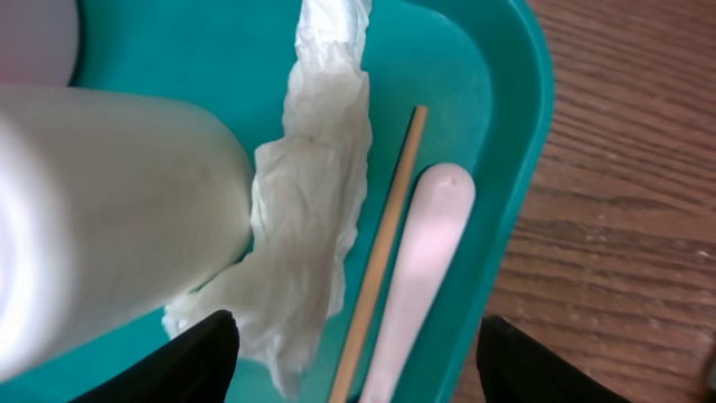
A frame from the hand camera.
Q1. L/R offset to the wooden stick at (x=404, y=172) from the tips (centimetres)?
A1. Right by 1.7 centimetres

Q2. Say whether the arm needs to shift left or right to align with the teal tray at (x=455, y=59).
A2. Right

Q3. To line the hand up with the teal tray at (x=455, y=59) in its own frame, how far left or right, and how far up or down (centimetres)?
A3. Right by 3.5 centimetres and up by 6.1 centimetres

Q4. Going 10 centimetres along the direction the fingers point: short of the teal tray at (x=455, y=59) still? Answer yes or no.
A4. No

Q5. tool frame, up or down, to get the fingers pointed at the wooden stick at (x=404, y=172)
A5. Up

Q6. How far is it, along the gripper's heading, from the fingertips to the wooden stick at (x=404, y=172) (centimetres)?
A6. About 5.4 centimetres

